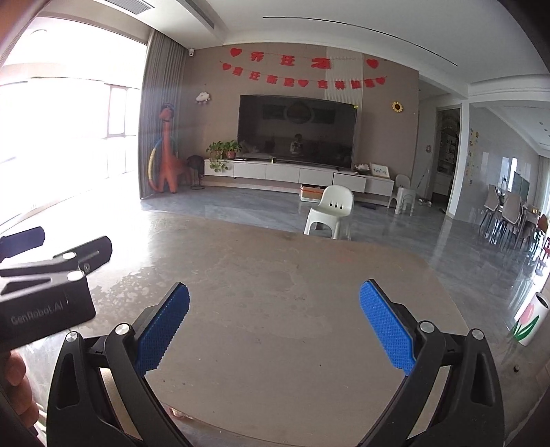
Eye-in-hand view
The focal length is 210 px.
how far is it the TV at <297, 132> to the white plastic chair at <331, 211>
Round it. 154 centimetres
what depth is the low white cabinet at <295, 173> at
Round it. 269 centimetres
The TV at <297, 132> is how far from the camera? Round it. 259 centimetres
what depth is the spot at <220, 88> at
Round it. 255 centimetres
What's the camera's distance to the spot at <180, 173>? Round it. 279 centimetres
